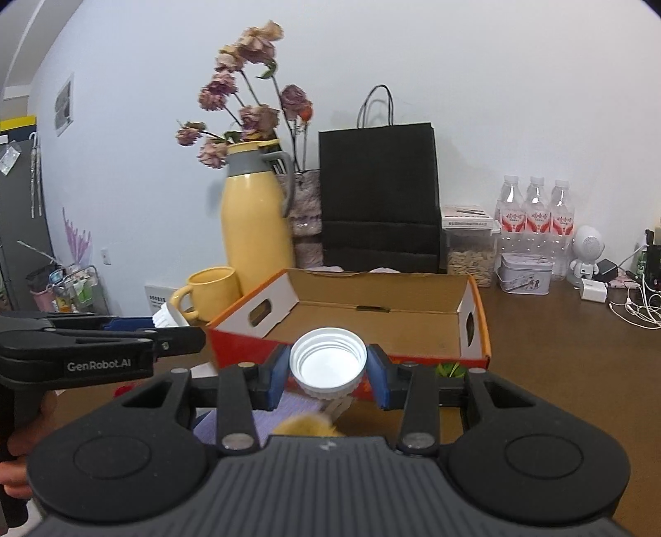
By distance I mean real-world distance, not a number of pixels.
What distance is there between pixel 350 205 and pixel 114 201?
3.854 ft

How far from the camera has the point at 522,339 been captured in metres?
0.383

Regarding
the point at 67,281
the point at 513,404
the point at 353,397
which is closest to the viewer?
the point at 513,404

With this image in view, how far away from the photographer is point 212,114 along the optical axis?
803 mm

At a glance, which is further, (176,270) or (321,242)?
(176,270)

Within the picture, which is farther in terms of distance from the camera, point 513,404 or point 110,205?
point 110,205

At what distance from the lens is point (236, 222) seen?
55.2cm

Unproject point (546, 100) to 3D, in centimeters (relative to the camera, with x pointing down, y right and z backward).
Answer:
(-38.4, 47.3, -46.4)

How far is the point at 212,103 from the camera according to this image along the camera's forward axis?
591mm

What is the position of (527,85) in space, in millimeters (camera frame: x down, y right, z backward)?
(-416, 432, -471)

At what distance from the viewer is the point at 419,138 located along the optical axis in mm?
522

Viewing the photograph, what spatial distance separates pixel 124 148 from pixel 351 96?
39.47 inches

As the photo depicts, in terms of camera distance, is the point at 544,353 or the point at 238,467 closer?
the point at 238,467

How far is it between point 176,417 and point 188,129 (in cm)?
76.9

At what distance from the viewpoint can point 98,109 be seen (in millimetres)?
1012

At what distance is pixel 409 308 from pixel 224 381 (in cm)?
45.1

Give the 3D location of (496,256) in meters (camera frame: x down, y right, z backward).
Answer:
(-0.041, 0.352, -0.583)

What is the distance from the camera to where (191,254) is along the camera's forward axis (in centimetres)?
103.7

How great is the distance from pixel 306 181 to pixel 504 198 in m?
0.435

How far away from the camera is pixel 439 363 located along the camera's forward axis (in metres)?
0.270

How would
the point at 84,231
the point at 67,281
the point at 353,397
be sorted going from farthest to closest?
the point at 84,231 → the point at 67,281 → the point at 353,397

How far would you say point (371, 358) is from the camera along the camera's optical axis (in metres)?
0.120

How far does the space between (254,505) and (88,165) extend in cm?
178.9
